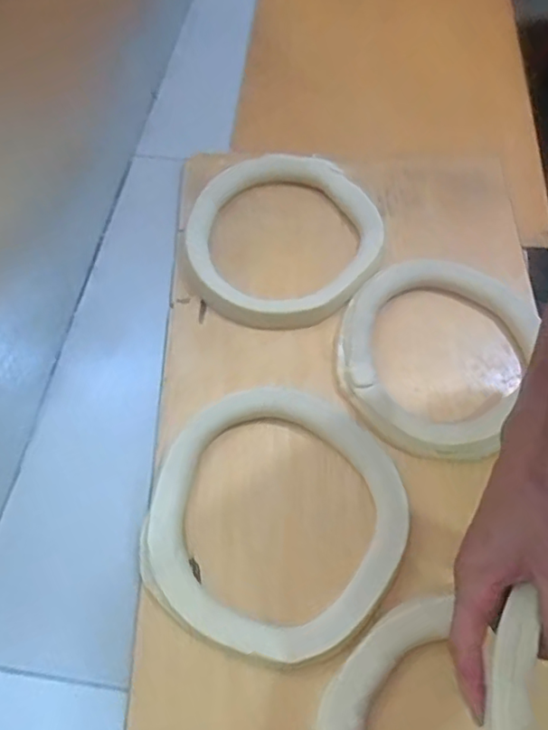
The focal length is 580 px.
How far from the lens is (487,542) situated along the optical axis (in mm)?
364

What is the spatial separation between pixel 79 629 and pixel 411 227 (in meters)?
0.558

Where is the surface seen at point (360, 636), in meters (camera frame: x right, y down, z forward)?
(0.072, 0.225, 0.483)

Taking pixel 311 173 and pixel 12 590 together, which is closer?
pixel 12 590

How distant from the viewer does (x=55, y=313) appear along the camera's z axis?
0.635m

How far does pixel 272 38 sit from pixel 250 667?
86.2 centimetres

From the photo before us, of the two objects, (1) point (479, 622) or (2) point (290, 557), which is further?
(2) point (290, 557)

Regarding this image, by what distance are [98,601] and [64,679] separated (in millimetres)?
68

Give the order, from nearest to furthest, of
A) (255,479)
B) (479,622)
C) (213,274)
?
(479,622) → (255,479) → (213,274)

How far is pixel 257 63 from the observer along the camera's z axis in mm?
880

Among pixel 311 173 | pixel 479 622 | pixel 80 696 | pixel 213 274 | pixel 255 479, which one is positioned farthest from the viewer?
pixel 311 173

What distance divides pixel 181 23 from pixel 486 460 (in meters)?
0.838

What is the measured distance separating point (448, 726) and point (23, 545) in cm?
39.8

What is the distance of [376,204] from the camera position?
2.383ft

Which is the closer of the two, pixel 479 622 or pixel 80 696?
pixel 479 622

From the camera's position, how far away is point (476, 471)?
0.562 metres

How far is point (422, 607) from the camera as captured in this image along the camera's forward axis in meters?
0.479

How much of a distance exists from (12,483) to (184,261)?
30.3cm

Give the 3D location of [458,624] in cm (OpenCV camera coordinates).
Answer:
(11.6, 16.3, 36.6)

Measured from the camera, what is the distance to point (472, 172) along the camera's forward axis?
0.743m

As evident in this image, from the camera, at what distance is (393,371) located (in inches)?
24.40

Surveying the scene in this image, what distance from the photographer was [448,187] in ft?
2.418

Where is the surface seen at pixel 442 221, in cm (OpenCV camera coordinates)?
(20.6, -17.5, 71.1)
